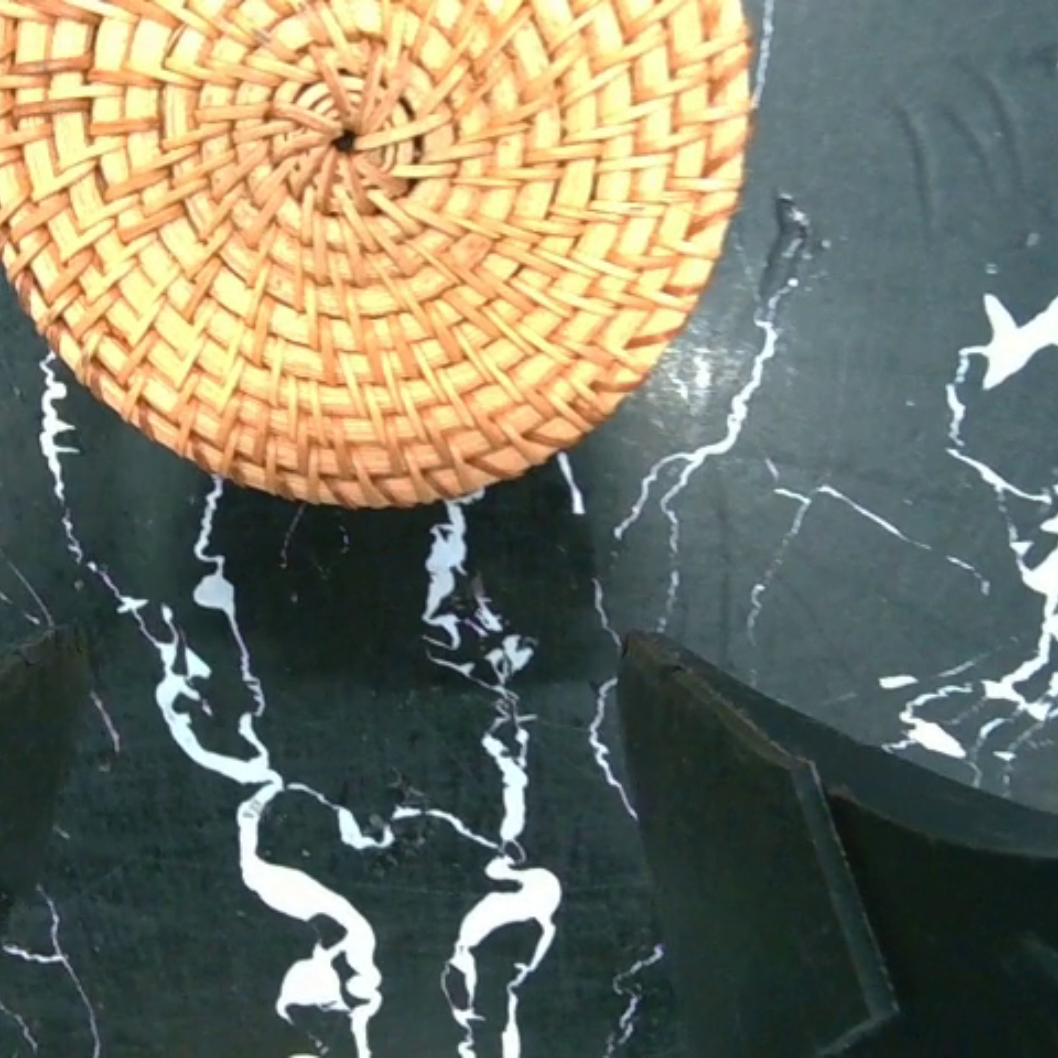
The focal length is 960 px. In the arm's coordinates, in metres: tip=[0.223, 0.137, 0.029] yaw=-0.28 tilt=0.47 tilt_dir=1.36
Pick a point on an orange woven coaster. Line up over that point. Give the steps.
Orange woven coaster: at (355, 210)
Where the gripper would land: (351, 596)
Offset right in the picture: about 0.002 m
Offset up in the picture: about 0.064 m
Picture right, in the arm's axes = (cos(yaw), sin(yaw)) = (cos(-0.28), sin(-0.28)) = (0.961, -0.276)
Picture up, in the arm's axes = (-sin(yaw), cos(yaw)) = (0.276, 0.961)
Move = offset right * picture right + offset up * picture up = 0.002 * (0.961, -0.276) + 0.064 * (0.276, 0.961) = (0.020, 0.061) m
Target = tip + move = (0.223, 0.137) + (0.020, 0.061) = (0.243, 0.198) m
Length of the move = sqrt(0.020^2 + 0.061^2) = 0.064 m
Lined up before the move (within 0.02 m)? 0.064 >= 0.02, so no
